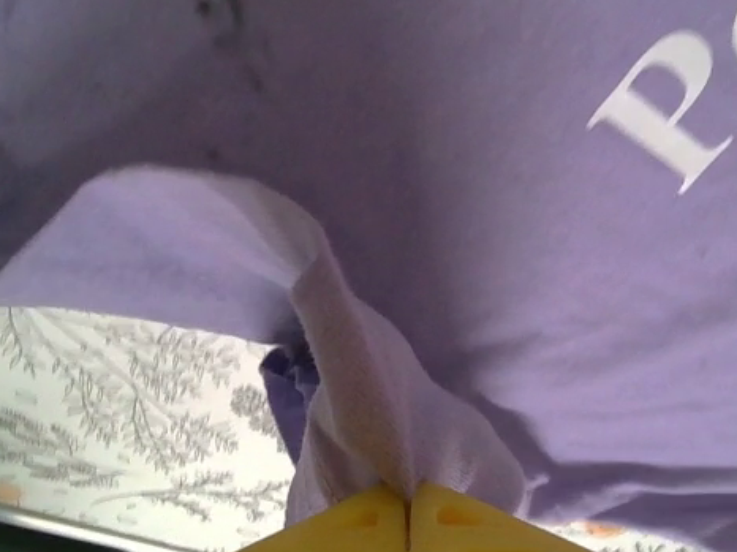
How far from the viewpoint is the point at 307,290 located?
0.131m

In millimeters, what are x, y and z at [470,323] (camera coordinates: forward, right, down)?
(228, 38, 18)

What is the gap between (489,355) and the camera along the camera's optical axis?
0.775ft

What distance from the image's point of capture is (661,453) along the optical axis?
0.937 feet

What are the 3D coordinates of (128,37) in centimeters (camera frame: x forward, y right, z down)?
(16.5, -6.3, -6.3)

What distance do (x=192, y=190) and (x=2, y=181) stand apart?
71 millimetres

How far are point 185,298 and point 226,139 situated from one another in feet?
0.165

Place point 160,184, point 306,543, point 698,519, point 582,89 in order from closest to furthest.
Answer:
point 306,543
point 160,184
point 582,89
point 698,519

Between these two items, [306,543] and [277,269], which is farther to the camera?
[277,269]

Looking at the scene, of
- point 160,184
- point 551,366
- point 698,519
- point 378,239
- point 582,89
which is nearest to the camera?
point 160,184

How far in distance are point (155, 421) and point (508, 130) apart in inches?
6.93

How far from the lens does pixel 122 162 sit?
0.181 m

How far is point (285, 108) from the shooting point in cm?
17.8

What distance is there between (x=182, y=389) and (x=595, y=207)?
6.55 inches

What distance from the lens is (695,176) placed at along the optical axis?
0.201m

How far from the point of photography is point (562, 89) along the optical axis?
0.181 m

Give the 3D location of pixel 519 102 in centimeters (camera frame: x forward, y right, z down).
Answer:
(18.2, 4.5, -5.2)

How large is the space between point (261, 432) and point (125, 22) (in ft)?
0.535

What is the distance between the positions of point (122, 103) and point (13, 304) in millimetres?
77

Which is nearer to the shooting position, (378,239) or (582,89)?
(582,89)

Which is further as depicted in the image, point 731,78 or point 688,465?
point 688,465

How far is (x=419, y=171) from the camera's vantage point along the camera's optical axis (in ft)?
0.635

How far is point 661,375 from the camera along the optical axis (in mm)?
250
